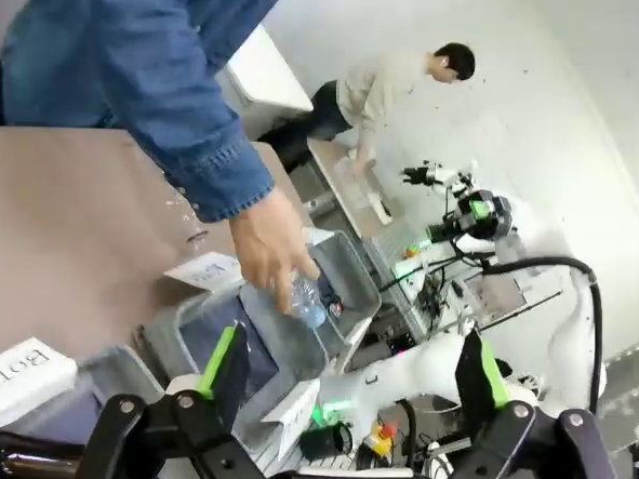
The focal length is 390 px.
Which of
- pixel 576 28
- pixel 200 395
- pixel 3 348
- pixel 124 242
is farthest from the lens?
pixel 576 28

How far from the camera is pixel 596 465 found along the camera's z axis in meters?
0.06

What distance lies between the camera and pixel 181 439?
3.54 inches

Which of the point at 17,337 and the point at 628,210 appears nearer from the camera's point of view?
the point at 17,337

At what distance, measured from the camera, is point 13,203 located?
1.347 ft

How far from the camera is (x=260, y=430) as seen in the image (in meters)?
0.53

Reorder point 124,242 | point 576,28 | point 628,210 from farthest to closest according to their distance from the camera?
point 628,210
point 576,28
point 124,242

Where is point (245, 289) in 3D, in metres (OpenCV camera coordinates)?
(-0.134, 0.090, 0.703)

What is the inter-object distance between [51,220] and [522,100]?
3.67 meters

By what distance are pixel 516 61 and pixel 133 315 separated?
12.179 ft

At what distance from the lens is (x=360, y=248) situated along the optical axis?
2115 mm

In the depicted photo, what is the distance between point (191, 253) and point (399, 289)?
146.7 centimetres

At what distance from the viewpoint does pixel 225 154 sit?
0.41m

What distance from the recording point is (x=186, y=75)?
376 mm

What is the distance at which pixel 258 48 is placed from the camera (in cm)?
150.6

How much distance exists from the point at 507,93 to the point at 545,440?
3.75 metres

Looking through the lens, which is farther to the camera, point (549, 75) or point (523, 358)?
point (523, 358)

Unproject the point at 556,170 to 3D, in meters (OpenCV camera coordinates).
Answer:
(2.160, -0.638, 3.096)

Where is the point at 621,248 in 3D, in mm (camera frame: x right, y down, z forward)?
(2849, 76, 2933)

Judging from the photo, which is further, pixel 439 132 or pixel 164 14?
pixel 439 132

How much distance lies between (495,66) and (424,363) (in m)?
3.27

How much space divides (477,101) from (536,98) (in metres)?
0.57

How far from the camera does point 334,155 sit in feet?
7.21
